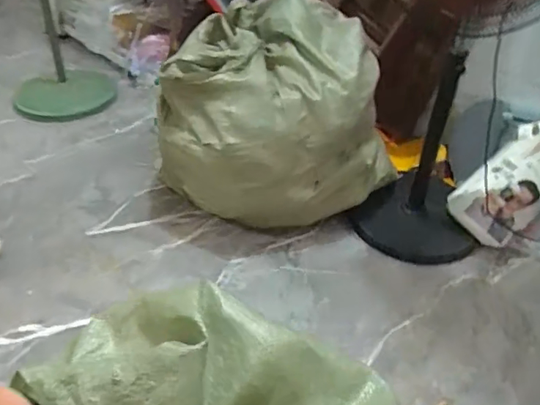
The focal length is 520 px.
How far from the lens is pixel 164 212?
166.6cm

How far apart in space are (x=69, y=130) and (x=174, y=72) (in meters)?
0.887

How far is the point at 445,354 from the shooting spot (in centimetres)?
132.9

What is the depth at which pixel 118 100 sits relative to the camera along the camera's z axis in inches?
89.06

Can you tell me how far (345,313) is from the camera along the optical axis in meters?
1.419

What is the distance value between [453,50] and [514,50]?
0.994 feet

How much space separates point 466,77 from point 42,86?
5.858ft

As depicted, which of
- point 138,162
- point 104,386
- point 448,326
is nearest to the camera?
point 104,386

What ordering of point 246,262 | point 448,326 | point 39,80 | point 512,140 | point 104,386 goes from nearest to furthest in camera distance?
1. point 104,386
2. point 448,326
3. point 246,262
4. point 512,140
5. point 39,80

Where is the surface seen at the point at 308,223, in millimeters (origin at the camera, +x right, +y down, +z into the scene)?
(119, 62, 1620)

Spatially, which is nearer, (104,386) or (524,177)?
(104,386)

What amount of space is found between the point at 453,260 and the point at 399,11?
85.2 cm

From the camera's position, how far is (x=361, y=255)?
155.9 cm

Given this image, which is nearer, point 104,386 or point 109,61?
point 104,386

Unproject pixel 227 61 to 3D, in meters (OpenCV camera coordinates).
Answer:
(-0.119, -0.392, 1.444)

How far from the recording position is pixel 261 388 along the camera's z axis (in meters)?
0.638

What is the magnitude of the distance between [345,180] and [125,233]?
69.1 centimetres

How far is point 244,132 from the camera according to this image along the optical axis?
1.390 meters

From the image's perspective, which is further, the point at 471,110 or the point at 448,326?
the point at 471,110

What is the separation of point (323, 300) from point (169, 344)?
3.032 ft

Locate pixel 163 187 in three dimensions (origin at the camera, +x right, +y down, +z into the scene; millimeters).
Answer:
(-365, -50, 1780)

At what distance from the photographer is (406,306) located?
142.5 cm

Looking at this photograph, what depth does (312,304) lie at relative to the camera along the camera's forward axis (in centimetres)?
136.5
